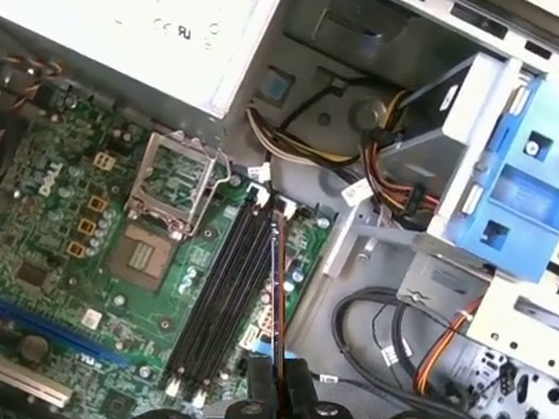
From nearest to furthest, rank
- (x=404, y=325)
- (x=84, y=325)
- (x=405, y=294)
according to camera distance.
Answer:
(x=405, y=294) → (x=84, y=325) → (x=404, y=325)

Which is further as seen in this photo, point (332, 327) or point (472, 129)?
point (332, 327)

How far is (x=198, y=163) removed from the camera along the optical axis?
365 mm

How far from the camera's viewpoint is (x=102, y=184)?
0.363 m

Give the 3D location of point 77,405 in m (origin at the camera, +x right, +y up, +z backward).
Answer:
(-0.151, -0.146, -0.362)

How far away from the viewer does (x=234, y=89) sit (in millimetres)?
231

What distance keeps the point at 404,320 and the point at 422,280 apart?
0.210ft

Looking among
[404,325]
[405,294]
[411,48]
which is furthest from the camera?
[404,325]

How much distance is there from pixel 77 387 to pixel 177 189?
0.166 metres

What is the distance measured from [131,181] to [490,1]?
25.0 cm

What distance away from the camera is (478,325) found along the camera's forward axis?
0.238 metres

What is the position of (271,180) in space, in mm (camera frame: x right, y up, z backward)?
(-6, 21, -381)

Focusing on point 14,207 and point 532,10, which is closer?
point 532,10

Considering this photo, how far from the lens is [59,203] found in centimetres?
36.1

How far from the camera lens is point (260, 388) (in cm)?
14.2

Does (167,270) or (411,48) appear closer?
(411,48)

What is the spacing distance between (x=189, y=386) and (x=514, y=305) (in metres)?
0.225

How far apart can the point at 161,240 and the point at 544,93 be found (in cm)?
25.3

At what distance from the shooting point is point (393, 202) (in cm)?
35.6

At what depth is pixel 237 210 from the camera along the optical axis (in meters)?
0.371

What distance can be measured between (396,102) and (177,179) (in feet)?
0.529

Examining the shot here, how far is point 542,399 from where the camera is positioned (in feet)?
1.043

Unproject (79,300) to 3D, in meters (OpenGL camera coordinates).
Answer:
(-0.148, -0.067, -0.362)
